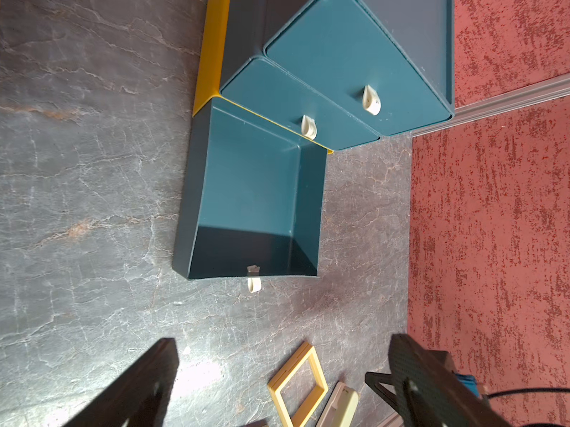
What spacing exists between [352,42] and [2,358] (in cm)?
35.0

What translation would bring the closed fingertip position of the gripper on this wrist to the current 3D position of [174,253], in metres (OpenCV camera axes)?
(-0.124, -0.007, 0.174)

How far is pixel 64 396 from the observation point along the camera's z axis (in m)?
0.214

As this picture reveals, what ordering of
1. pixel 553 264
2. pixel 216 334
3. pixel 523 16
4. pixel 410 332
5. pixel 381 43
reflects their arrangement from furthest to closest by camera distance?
pixel 410 332 > pixel 553 264 > pixel 523 16 > pixel 216 334 > pixel 381 43

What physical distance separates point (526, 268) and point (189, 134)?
2.435ft

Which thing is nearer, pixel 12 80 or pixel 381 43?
pixel 381 43

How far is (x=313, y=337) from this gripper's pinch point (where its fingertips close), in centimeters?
36.7

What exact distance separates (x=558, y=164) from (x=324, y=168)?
0.569 m

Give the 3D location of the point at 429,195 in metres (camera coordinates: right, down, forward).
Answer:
(0.431, -0.050, 0.717)

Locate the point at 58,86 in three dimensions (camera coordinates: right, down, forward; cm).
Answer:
(-20.8, -11.0, 21.8)

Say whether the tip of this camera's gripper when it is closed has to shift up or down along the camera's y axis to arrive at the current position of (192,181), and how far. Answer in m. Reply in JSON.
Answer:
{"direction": "up", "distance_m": 0.083}

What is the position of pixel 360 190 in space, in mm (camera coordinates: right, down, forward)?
(168, -49, 533)

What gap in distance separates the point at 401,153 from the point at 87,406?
74.2 cm

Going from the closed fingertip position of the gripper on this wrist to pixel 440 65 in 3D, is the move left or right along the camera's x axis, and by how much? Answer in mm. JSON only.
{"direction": "right", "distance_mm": 148}

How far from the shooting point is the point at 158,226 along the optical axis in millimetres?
269

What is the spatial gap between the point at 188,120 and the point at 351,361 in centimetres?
50.7

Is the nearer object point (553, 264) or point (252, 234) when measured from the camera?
point (252, 234)

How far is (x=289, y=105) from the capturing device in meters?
0.244

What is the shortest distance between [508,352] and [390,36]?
71.8 cm

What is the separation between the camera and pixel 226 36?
23.9 cm

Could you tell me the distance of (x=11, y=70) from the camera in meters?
0.199

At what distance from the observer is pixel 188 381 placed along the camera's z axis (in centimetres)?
28.4

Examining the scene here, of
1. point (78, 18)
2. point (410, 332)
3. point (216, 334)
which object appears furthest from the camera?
point (410, 332)

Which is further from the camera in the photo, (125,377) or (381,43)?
(381,43)

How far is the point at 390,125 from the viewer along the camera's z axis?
10.43 inches

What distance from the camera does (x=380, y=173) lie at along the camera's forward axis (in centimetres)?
59.2

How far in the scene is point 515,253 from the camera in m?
0.564
